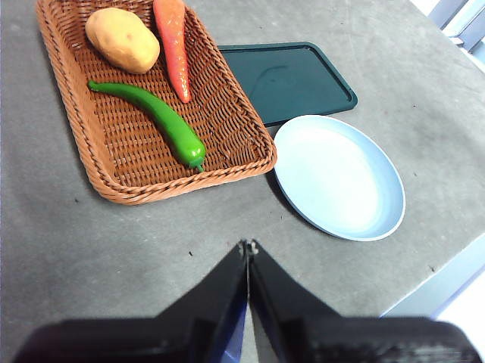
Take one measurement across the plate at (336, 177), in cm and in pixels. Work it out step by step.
True span: about 19.4 cm
Edges: (276, 134), (399, 223)
Span in pixels = sqrt((399 - 276)^2 + (223 - 134)^2) = 152 px
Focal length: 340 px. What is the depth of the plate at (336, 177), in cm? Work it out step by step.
Depth = focal length * true span / span in pixels = 340 * 19.4 / 152 = 43.4 cm
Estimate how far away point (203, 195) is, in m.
0.38
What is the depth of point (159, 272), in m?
0.32
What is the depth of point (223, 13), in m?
0.60
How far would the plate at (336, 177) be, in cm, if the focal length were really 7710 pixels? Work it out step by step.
Depth = focal length * true span / span in pixels = 7710 * 19.4 / 152 = 984.0 cm
